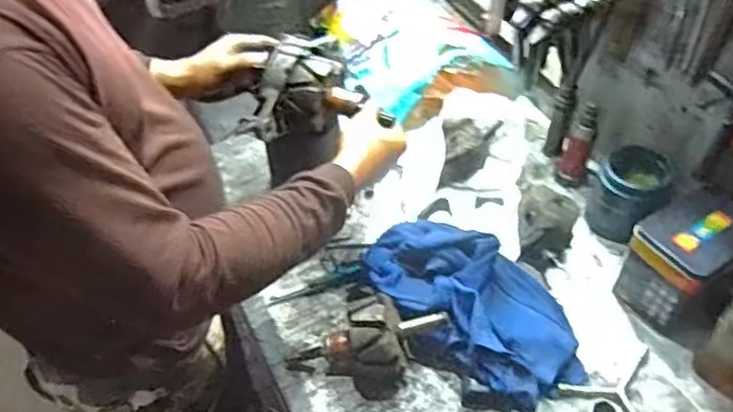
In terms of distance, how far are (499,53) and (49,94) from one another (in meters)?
0.775

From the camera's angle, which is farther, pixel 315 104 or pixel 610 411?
pixel 315 104

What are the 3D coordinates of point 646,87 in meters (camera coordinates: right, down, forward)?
(0.370, -0.155, 0.861)

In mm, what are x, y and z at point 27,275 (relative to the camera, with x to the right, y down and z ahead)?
(-392, 81, 714)

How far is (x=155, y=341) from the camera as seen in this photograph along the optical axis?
2.498ft

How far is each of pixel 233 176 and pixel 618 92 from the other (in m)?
0.584

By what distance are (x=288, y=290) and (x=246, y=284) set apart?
0.242 meters

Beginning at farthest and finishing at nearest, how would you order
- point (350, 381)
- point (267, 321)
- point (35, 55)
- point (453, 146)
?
1. point (453, 146)
2. point (267, 321)
3. point (350, 381)
4. point (35, 55)

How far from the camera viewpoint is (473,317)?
72.0 cm

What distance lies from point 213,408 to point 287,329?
0.193 metres

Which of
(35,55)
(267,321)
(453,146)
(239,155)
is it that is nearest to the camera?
(35,55)

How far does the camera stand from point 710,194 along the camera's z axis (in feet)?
2.561

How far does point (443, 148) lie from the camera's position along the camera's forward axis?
95.8 centimetres

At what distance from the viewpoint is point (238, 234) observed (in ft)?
1.974

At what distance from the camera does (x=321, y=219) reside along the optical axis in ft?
2.219

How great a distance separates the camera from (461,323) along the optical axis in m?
0.725

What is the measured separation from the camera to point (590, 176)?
97.2cm

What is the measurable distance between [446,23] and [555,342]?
0.592m

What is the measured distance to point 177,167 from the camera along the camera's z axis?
0.707 metres

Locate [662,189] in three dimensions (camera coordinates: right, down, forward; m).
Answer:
(0.392, -0.020, 0.850)

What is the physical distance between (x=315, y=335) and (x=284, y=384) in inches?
3.22

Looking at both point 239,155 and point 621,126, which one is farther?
point 239,155
